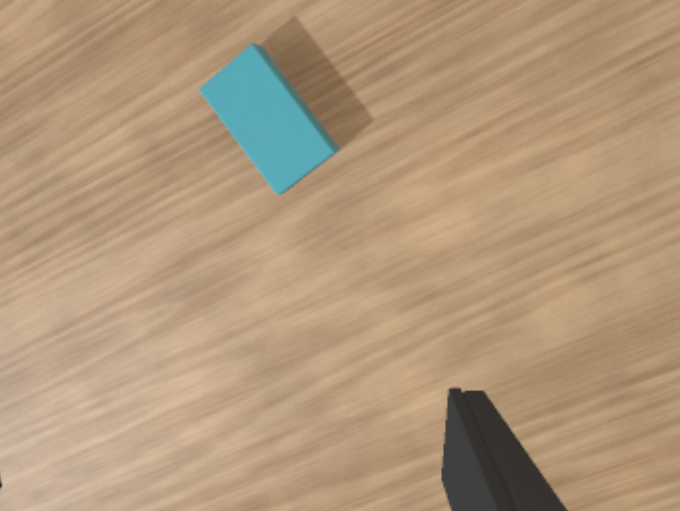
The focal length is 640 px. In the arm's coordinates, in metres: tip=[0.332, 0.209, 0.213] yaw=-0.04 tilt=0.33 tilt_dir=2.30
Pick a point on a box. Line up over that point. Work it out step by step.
Box: pixel (269, 119)
Spot straight below the gripper: (373, 210)
Offset right in the picture ≈ -0.051 m
Offset up in the picture ≈ 0.048 m
Picture right, in the arm's axes = (cos(yaw), sin(yaw)) = (cos(-0.04), sin(-0.04)) = (0.999, -0.040)
Picture up, in the arm's axes = (-sin(yaw), cos(yaw)) = (0.040, 0.999)
Move = offset right × picture right + offset up × picture up = -0.051 × (0.999, -0.040) + 0.048 × (0.040, 0.999) = (-0.049, 0.050) m
Goal = tip + move = (0.332, 0.209) + (-0.049, 0.050) = (0.283, 0.259) m
Distance to move = √((-0.049)² + 0.050²) = 0.070 m
Lined up before the move (within 0.02 m)? 0.070 ≥ 0.02, so no
